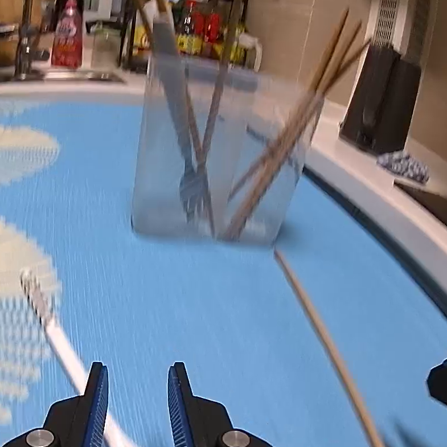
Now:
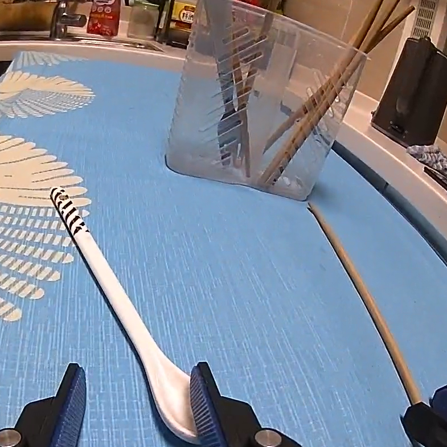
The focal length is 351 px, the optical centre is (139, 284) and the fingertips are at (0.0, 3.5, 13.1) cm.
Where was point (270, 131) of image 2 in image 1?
[232, 182]
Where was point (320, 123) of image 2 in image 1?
[282, 171]
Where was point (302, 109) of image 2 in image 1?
[261, 158]
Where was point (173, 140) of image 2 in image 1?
[137, 199]
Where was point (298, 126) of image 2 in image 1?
[259, 176]
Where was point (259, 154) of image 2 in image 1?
[223, 206]
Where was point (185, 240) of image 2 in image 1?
[152, 317]
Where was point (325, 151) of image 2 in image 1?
[294, 180]
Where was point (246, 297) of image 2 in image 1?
[210, 373]
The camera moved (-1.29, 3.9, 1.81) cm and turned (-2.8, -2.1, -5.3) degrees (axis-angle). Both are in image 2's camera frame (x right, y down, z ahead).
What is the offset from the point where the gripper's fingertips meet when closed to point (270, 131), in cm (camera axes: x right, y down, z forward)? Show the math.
Same point in image 1: (232, 182)
Lens distortion: too large to triangulate
Estimated depth ≈ 25.8 cm
Right of the camera ≈ 10.9 cm
Down from the camera ≈ -12.8 cm
Offset = (right, down, depth) − fingertips = (10.9, -12.8, 25.8) − (0.0, 3.5, 13.1) = (10.9, -16.3, 12.7) cm
Between the fingers? no
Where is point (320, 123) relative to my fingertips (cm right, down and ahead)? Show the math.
Same point in image 1: (282, 171)
Lens distortion: too large to triangulate
Estimated depth ≈ 24.8 cm
Right of the camera ≈ 15.5 cm
Down from the camera ≈ -13.8 cm
Offset = (right, down, depth) − fingertips = (15.5, -13.8, 24.8) − (0.0, 3.5, 13.1) = (15.5, -17.3, 11.7) cm
Between the fingers? no
